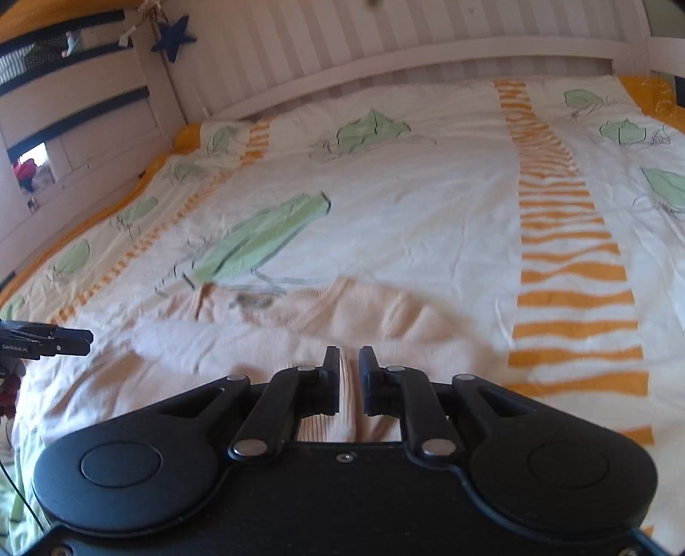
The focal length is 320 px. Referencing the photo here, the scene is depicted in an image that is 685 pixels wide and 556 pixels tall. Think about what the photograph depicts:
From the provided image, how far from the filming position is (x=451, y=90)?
2.614 feet

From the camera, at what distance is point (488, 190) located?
14.77 inches

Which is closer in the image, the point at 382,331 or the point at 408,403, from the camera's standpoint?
the point at 408,403

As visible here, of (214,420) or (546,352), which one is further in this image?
(546,352)

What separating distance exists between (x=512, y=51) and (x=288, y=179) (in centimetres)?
81.5

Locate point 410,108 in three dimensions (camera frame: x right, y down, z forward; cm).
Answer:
(19.1, -51.2, 84.2)

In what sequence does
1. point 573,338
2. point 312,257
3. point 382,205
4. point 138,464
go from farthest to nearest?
point 382,205
point 312,257
point 573,338
point 138,464

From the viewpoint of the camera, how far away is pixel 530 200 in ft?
1.095

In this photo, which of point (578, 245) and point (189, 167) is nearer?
point (578, 245)

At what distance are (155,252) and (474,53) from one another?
107.0cm

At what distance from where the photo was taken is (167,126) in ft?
3.936

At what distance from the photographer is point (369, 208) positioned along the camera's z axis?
421mm

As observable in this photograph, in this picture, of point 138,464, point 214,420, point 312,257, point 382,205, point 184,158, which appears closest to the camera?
point 138,464

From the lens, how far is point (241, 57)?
1.030 metres

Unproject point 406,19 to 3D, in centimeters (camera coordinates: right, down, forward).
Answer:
(19.9, -87.7, 79.0)

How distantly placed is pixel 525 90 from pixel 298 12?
2.747 feet

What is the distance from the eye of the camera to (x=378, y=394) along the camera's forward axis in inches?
3.80

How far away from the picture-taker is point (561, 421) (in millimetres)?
56

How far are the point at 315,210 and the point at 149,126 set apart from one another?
1.210 m

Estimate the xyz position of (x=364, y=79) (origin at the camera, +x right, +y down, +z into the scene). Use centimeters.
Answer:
(6.1, -70.6, 96.2)

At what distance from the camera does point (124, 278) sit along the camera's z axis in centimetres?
56.8

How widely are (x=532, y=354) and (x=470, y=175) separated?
0.330 metres

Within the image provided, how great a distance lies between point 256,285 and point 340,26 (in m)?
1.050
